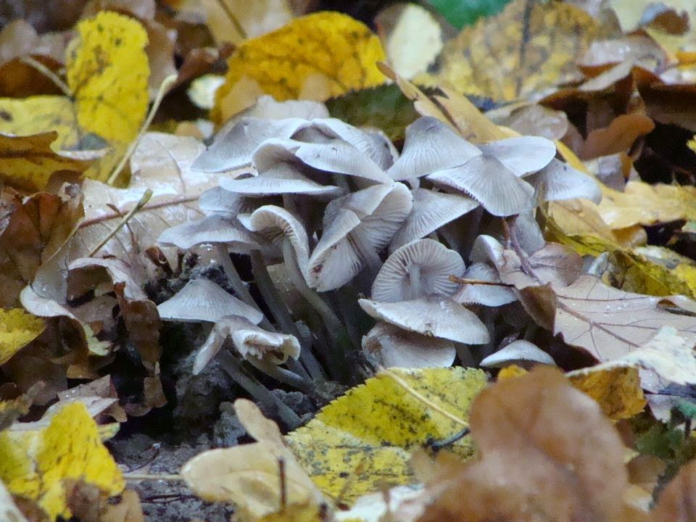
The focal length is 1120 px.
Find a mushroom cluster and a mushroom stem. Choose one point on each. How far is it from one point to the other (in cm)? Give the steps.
Mushroom cluster: pixel (359, 240), depth ≈ 22.1 cm
Mushroom stem: pixel (283, 315), depth ≈ 23.5 cm
Difference in the image plane ≈ 2.2 cm
Depth difference = 23.5 - 22.1 = 1.4 cm
Total distance = sqrt(difference in the image plane^2 + depth difference^2) = sqrt(2.2^2 + 1.4^2) = 2.6 cm
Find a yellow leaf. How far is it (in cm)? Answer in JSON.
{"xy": [383, 430], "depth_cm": 19.9}
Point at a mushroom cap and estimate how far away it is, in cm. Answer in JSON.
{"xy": [431, 318], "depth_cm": 20.8}
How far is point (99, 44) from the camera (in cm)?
34.6
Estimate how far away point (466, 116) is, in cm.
29.0
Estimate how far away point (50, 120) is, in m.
0.347
